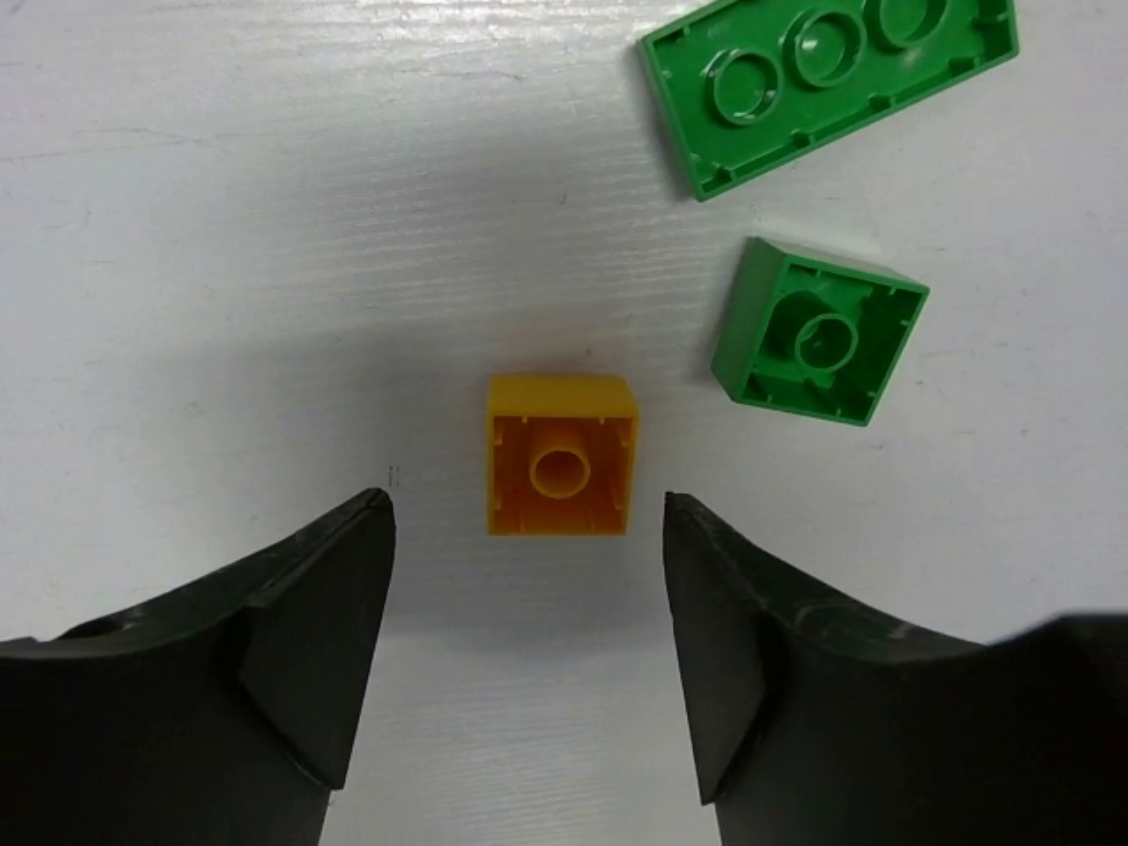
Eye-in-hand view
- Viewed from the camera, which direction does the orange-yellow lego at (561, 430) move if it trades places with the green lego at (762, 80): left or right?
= right
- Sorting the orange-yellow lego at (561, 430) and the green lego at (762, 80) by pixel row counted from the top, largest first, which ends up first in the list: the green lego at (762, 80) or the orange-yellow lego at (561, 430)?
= the orange-yellow lego
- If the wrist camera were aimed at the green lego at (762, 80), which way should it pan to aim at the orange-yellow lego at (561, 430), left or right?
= left
